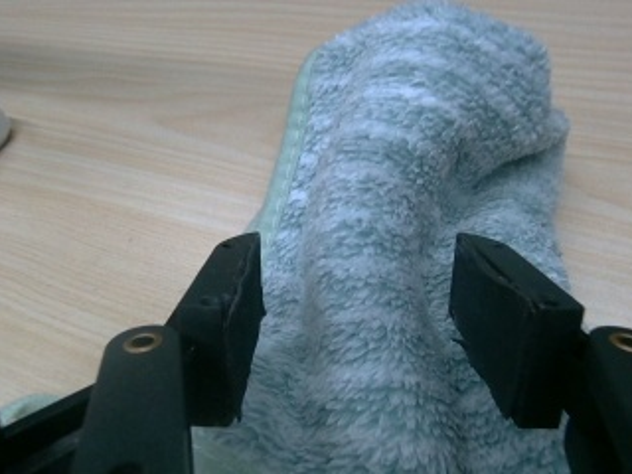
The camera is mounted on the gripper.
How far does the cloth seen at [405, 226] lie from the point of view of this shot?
9.5 cm.
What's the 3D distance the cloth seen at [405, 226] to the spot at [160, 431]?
6.4 cm.
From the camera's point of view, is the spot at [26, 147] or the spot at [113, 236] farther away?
The spot at [26, 147].
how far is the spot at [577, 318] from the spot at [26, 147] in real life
23.4 cm.
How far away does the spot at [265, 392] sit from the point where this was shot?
8.6 cm.
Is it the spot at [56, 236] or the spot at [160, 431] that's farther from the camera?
The spot at [56, 236].
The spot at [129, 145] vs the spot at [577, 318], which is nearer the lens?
The spot at [577, 318].
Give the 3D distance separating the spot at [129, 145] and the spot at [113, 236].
5.5 cm.
